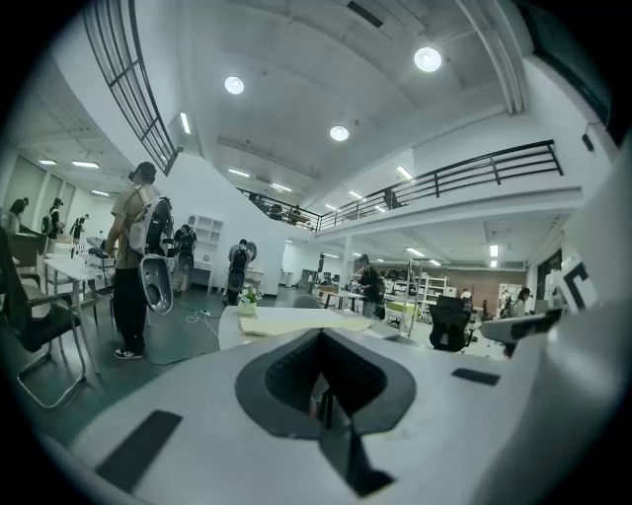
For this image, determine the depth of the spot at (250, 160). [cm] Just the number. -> 621.5
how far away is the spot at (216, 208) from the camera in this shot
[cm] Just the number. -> 353.9
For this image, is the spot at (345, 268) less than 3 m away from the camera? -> no
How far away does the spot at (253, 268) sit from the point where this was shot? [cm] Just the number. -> 408.3
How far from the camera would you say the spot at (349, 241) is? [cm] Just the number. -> 474.7
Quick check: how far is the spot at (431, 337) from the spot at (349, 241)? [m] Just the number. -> 3.567
